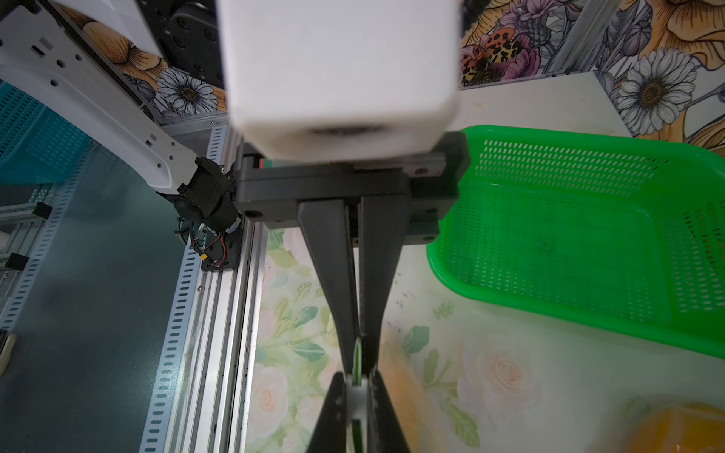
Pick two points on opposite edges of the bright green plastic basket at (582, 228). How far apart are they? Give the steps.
True span: about 25.3 cm
Edges: (571, 321), (615, 137)
Apparent span = sqrt((615 - 571)^2 + (321 - 137)^2) = 189 px
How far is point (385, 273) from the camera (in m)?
0.101
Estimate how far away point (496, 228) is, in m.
0.424
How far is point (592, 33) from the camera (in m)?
0.495
